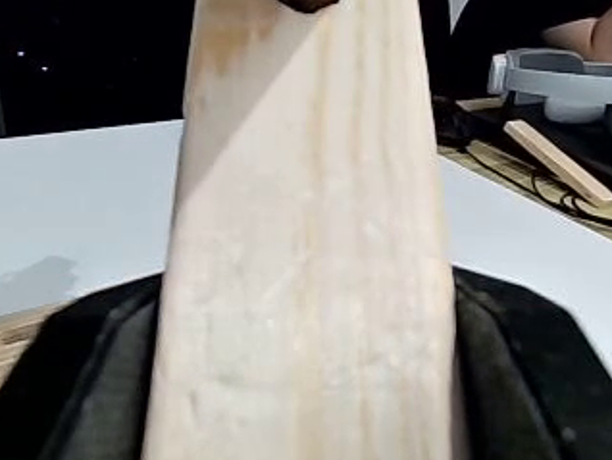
the depth at the surface at <206, 45>? Answer: roughly 86 mm
From where this photo was taken, how far away is the surface at <183, 426>? Answer: roughly 67 mm
Compute the depth of the surface at <127, 316> in camera coordinates. Answer: roughly 71 mm
In three-dimensional space, how far apart are the surface at <609, 226> and the surface at <330, 85>? Answer: roughly 496 mm
Which is closer: the surface at <468, 335>, the surface at <609, 226>? Answer: the surface at <468, 335>
How much distance separates the camera from the surface at <330, 85>? Answer: roughly 84 mm
Between the surface at <183, 426> and the surface at <206, 45>, how far is it? Answer: roughly 53 mm
What depth does the camera see the surface at <410, 355> at? Answer: roughly 71 mm
